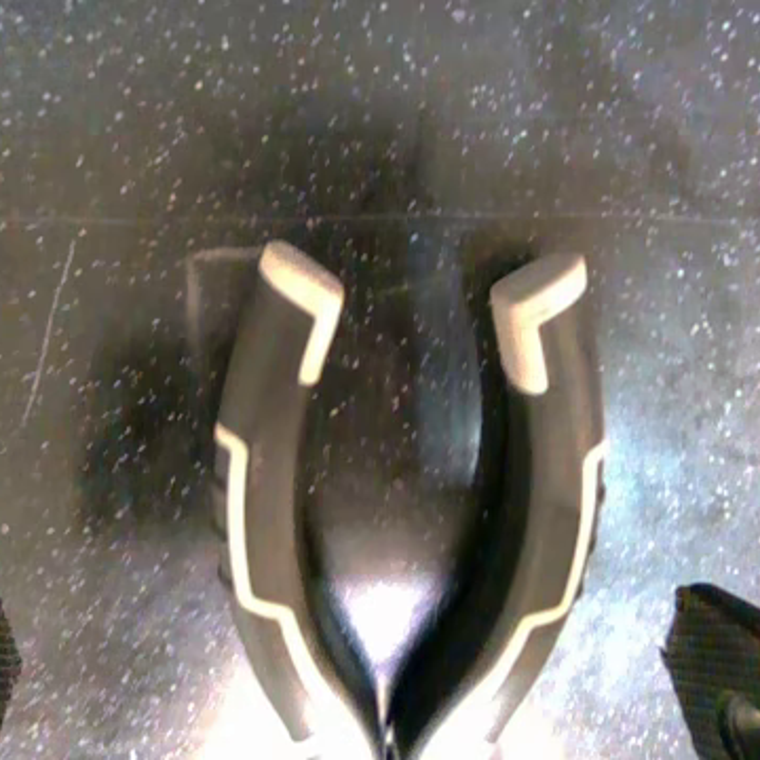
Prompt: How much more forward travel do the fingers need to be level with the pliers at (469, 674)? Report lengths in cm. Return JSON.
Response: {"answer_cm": 0.6}

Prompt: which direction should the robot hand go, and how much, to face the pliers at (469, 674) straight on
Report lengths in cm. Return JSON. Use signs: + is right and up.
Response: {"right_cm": 2.2, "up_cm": -1.4}

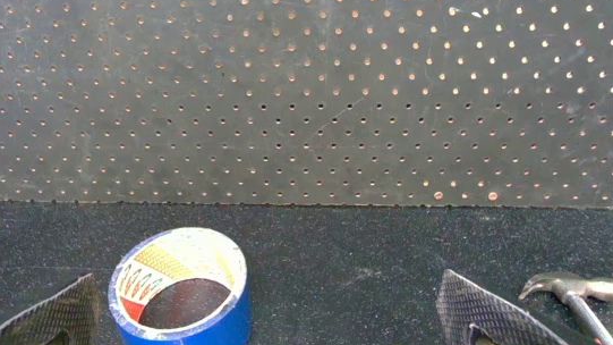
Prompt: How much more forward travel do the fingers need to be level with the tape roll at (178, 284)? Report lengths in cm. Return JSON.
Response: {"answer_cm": 14.1}

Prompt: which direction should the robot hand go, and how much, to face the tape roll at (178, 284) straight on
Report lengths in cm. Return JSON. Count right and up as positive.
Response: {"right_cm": -7.5, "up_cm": -15.1}

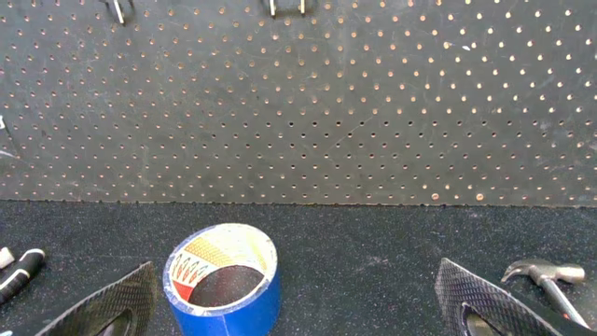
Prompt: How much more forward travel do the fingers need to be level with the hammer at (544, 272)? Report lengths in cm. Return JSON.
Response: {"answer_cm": 12.3}

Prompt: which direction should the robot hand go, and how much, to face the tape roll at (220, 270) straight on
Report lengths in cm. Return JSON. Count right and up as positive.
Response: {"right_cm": -7.7, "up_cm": -15.1}

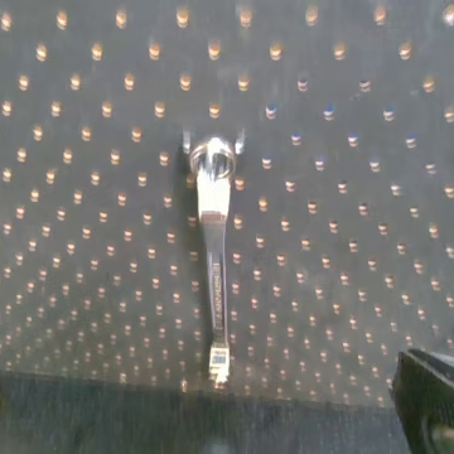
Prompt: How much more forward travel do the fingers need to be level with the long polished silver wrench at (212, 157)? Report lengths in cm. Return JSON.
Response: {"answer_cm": 12.3}

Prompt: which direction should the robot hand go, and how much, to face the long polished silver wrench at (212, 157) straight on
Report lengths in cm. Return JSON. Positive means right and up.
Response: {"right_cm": 0.4, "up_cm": 1.7}

